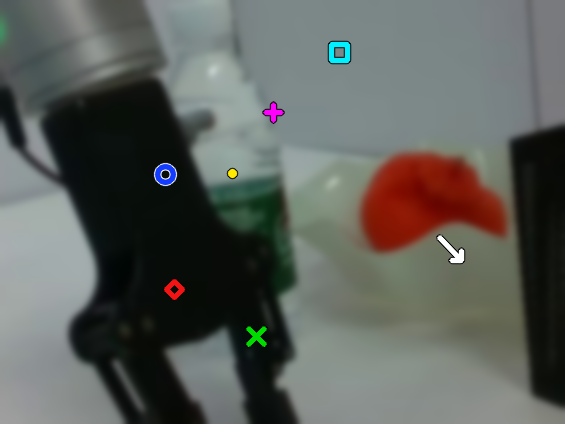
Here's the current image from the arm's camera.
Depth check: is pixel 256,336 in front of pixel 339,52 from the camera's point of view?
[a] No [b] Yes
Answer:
[b]
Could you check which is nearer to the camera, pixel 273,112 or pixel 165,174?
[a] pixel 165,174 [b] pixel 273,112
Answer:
[a]
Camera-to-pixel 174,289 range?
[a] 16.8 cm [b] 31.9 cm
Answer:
[b]
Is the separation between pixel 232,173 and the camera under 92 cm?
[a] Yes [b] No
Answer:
[a]
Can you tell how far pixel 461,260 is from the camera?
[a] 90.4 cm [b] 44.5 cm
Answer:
[b]
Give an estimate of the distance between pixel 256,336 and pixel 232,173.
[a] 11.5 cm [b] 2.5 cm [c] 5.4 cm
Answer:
[a]
